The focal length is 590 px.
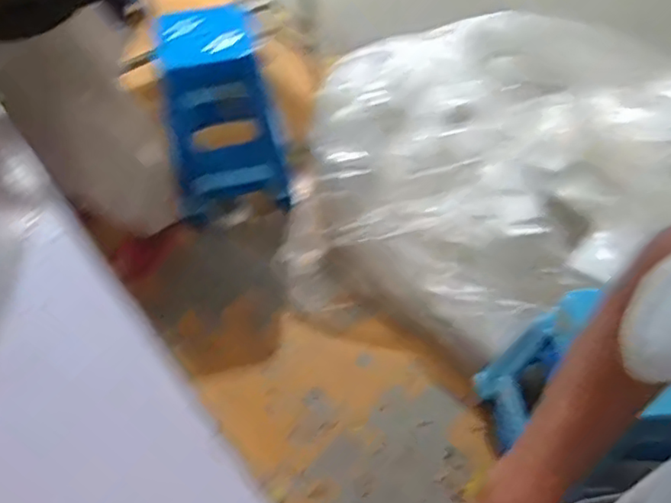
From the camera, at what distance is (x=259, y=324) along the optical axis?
1835mm

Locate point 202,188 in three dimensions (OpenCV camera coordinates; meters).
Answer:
(-0.433, -0.207, 1.930)

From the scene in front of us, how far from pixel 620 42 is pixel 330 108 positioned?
2.956ft

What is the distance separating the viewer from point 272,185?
1995 millimetres

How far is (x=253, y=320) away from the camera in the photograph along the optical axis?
1.838 meters

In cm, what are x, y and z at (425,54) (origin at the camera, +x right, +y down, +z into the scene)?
(28.1, -61.5, 185.7)

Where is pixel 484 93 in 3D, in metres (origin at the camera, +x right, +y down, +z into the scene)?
(0.463, -0.492, 1.855)

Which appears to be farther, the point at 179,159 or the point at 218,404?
the point at 179,159

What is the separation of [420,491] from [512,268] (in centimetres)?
62.9

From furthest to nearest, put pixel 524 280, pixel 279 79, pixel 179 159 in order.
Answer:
1. pixel 279 79
2. pixel 179 159
3. pixel 524 280

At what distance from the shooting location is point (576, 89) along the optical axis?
173.6 cm

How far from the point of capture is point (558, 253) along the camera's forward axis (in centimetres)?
155.6

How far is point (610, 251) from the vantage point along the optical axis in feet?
4.876

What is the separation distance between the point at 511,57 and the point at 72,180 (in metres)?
1.348

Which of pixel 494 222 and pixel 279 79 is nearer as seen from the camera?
pixel 494 222

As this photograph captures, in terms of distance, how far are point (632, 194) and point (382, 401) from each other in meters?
0.847

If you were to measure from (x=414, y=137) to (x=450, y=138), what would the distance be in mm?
107

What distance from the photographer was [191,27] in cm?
169.1

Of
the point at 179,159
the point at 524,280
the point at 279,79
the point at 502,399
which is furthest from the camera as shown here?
the point at 279,79

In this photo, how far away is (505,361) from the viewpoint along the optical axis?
56.83 inches

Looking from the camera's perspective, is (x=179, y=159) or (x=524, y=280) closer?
(x=524, y=280)

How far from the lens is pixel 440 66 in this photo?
1.857 m

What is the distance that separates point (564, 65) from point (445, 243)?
0.645 meters
